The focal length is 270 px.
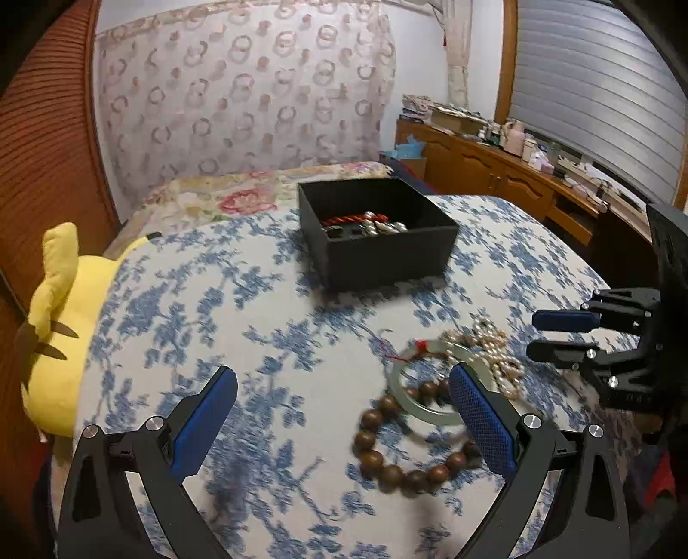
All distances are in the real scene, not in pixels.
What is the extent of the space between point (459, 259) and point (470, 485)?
23.5 centimetres

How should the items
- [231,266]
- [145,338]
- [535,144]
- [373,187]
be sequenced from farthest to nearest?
[535,144], [373,187], [231,266], [145,338]

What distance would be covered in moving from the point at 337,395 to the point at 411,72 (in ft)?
8.403

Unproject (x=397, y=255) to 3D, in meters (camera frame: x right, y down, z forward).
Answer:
(0.046, -0.031, 0.221)

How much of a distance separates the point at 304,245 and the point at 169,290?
153 millimetres

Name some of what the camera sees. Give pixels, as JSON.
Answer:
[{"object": "pale green bangle", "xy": [412, 409]}, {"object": "red cord", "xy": [344, 220]}, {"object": "wooden bead bracelet", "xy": [386, 456]}]

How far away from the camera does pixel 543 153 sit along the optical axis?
113.7 centimetres

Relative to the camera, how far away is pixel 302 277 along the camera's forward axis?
0.810 feet

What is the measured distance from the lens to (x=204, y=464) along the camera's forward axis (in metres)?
0.120

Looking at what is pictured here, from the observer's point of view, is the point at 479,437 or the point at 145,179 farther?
the point at 145,179

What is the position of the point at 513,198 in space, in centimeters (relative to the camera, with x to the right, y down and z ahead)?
(95.9, -53.3, 120.4)

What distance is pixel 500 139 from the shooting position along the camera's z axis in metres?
1.395

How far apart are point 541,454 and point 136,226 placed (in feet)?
3.930

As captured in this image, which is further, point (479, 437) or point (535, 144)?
point (535, 144)

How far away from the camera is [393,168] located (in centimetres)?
139.0

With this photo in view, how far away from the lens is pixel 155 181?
5.027 ft

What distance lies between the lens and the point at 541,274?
277mm

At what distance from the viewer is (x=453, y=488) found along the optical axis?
0.382 feet
